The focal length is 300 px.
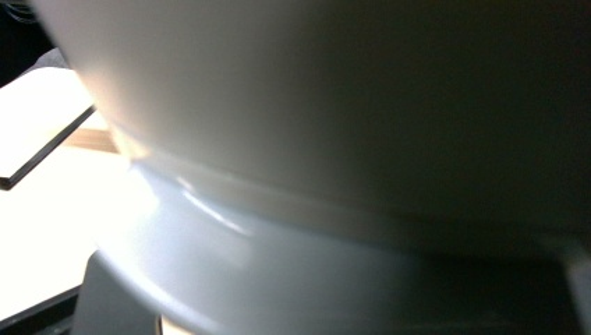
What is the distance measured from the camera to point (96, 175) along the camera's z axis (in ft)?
1.15

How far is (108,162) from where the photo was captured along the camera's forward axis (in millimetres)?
366

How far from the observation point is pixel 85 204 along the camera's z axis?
0.32 metres

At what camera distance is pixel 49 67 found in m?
0.51

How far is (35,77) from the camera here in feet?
1.61

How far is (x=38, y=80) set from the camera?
48.5 cm

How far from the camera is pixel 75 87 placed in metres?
0.47

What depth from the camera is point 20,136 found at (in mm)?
387
